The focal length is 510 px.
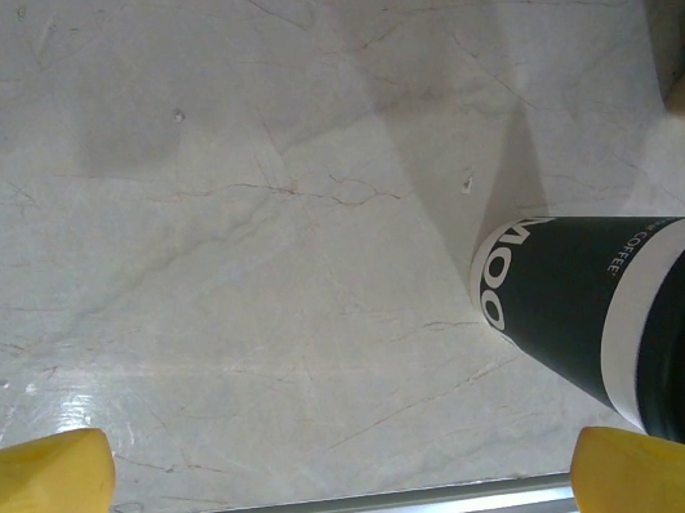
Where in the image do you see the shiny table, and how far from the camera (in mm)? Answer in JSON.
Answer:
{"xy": [190, 212], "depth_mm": 206}

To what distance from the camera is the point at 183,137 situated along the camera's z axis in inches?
7.86

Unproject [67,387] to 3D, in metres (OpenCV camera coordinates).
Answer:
(-0.110, 0.053, 0.200)

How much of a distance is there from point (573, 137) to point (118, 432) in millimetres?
262

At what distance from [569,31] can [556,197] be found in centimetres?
8.3

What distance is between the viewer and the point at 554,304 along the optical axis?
0.642ft

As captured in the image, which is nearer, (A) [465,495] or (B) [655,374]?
(B) [655,374]

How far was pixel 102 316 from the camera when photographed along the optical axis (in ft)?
0.656

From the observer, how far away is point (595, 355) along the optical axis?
174 millimetres

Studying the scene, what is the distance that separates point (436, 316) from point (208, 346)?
0.369 ft

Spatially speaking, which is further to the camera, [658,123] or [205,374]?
[658,123]

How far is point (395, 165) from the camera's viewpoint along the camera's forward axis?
23.4 centimetres

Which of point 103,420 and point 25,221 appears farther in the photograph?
point 103,420

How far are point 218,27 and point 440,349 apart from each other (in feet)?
0.592

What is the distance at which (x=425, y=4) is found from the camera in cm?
22.6

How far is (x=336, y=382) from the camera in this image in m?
0.242

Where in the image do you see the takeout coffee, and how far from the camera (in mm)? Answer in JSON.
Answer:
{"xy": [577, 302], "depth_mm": 184}

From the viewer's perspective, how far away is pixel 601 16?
0.856 feet

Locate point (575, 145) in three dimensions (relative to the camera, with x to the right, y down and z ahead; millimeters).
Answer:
(124, -59, 269)
